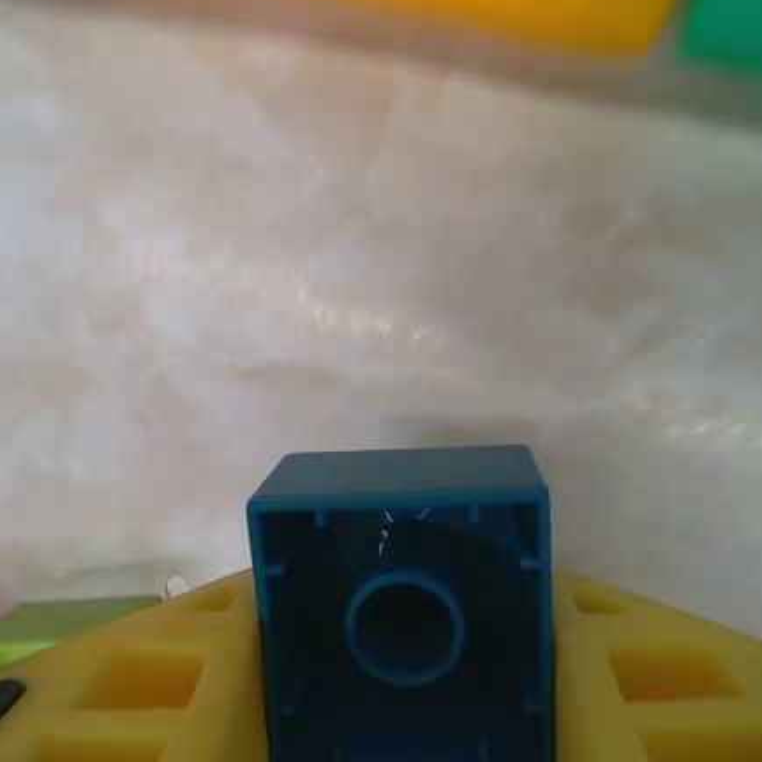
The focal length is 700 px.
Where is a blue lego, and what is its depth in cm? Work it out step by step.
Location: (403, 560)
Endpoints: (260, 610), (551, 603)
Apparent span = sqrt((551 - 260)^2 + (610 - 603)^2) = 291 px
Actual span ≈ 3.3 cm
Depth = focal length * actual span / apparent span = 700 * 3.3 / 291 = 7.9 cm
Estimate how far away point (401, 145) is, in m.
0.123
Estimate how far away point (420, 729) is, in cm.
8.1
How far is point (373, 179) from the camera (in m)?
0.124
